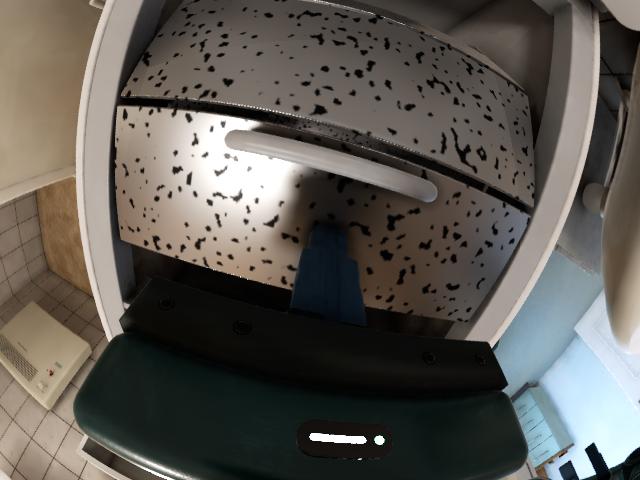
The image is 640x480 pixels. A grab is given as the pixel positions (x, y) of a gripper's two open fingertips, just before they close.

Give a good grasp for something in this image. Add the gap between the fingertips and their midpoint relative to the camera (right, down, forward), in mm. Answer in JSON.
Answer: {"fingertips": [[326, 185], [343, 125]], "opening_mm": 33, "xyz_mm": [7, -42, 122]}

